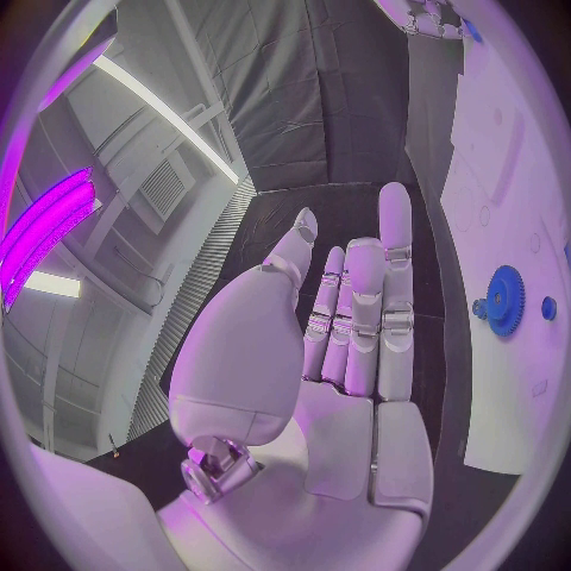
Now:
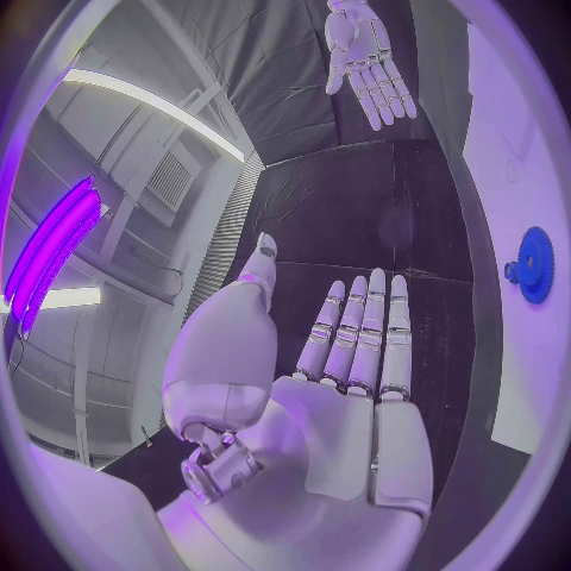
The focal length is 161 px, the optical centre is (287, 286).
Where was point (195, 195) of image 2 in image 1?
[186, 208]
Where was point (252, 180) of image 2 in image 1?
[243, 203]
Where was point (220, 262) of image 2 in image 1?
[203, 279]
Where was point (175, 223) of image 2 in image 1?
[163, 231]
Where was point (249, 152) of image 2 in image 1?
[243, 176]
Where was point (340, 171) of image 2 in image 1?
[327, 208]
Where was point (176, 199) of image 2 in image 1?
[167, 208]
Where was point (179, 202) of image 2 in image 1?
[169, 212]
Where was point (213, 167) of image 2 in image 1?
[207, 183]
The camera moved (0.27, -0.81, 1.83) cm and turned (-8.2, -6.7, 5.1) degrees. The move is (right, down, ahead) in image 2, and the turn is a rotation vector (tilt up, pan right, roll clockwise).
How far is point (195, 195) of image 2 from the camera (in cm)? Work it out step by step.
Same point in image 1: (186, 208)
Lens distortion: too large to triangulate
Depth by eye ≈ 190.6 cm
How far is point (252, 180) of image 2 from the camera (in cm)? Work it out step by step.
Same point in image 1: (243, 203)
Lens distortion: too large to triangulate
Depth by eye ≈ 151.2 cm
